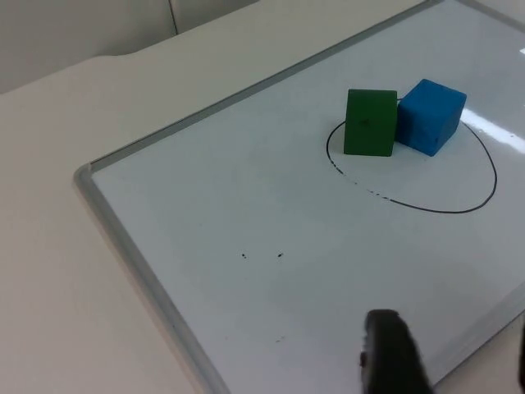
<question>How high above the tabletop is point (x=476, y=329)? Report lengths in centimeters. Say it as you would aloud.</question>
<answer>zero centimetres</answer>
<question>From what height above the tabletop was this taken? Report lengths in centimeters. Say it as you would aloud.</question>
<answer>thirty-eight centimetres</answer>
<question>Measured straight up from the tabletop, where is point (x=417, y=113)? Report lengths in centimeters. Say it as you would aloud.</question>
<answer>five centimetres</answer>
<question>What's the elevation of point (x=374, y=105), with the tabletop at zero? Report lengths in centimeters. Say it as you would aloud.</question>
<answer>five centimetres</answer>
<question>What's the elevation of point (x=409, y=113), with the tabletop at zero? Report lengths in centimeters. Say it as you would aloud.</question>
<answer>four centimetres</answer>
